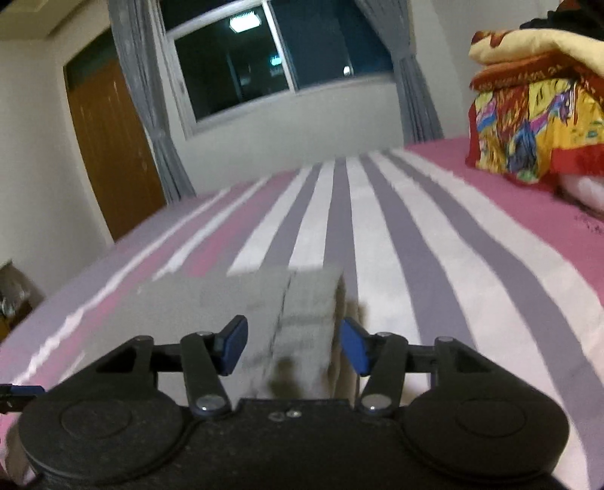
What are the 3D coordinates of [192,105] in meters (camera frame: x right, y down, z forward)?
(-0.821, -1.201, 1.874)

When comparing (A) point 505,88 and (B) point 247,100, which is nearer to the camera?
(A) point 505,88

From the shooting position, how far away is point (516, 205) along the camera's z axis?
37.7 centimetres

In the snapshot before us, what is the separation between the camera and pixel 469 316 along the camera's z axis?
0.220 meters

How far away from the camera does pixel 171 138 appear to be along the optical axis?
74.87 inches

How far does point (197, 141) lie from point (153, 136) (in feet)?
1.187

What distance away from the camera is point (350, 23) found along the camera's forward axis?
58.04 inches

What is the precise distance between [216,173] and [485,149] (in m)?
1.854

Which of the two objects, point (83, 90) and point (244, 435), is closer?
point (244, 435)

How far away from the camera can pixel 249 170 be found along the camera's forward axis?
2.010 m

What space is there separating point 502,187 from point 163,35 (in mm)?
2508

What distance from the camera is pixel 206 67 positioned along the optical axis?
5.682 feet

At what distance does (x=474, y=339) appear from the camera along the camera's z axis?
0.196 metres

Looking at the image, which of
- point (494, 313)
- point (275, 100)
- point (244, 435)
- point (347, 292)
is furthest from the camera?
point (275, 100)

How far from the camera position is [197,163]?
201.9 cm

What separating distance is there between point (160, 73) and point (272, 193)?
179.6 centimetres

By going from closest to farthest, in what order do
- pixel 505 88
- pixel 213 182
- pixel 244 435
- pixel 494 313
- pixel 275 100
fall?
pixel 244 435 → pixel 494 313 → pixel 505 88 → pixel 275 100 → pixel 213 182

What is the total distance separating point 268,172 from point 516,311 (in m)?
1.971

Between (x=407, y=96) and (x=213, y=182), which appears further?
(x=213, y=182)

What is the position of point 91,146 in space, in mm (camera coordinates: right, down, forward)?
(-1913, -1044, 1961)

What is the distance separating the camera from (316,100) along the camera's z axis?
5.769ft

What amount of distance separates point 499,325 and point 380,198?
405 mm

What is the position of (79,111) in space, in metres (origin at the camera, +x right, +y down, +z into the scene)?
(-2.063, -1.401, 1.803)
